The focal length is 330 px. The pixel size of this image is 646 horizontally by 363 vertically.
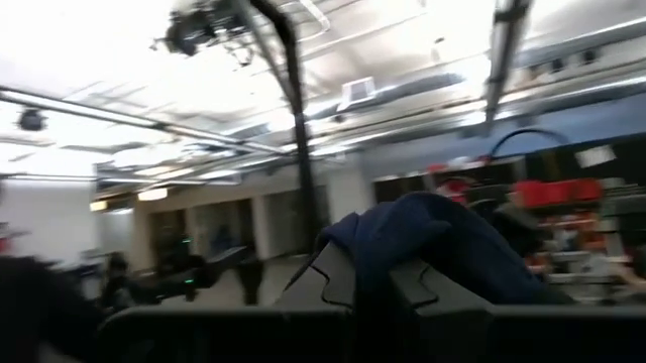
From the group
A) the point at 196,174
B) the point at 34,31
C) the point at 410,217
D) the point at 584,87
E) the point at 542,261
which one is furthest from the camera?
the point at 196,174

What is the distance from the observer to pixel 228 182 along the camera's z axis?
549.6 cm

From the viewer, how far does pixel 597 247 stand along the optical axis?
2.084 meters

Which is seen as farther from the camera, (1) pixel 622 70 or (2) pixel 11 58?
(1) pixel 622 70

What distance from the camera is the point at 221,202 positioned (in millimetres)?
5429

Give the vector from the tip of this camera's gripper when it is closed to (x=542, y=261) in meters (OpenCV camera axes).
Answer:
(1.403, 0.489, 1.968)

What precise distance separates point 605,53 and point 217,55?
423.8 centimetres

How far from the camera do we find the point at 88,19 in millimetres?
2574

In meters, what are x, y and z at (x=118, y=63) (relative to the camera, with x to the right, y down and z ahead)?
(-1.973, -1.158, 3.097)

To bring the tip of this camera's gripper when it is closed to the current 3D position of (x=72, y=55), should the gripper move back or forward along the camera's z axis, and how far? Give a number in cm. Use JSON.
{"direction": "forward", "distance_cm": 279.2}

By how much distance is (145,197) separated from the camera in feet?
16.984

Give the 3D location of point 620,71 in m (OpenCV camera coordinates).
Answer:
(3.351, -1.266, 3.632)

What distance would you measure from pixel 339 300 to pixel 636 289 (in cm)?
255.9

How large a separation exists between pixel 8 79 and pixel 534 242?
4276mm

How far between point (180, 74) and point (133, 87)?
1.818ft

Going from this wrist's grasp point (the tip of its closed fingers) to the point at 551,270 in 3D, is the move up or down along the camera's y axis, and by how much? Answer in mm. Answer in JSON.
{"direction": "down", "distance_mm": 542}

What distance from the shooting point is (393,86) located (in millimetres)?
4031

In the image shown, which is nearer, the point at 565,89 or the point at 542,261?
the point at 542,261

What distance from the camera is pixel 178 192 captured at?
531.1cm

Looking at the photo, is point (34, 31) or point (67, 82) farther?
point (67, 82)

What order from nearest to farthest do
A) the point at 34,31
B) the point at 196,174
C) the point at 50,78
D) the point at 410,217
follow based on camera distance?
the point at 410,217 → the point at 34,31 → the point at 50,78 → the point at 196,174

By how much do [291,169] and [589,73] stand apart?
430.3cm

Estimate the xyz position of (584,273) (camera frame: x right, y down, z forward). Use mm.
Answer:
(1595, 554, 1960)

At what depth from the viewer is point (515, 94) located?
3.996m

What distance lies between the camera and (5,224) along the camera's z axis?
4354 mm

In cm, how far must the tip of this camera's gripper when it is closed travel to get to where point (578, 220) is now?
268.5

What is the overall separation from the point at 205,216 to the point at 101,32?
10.450 ft
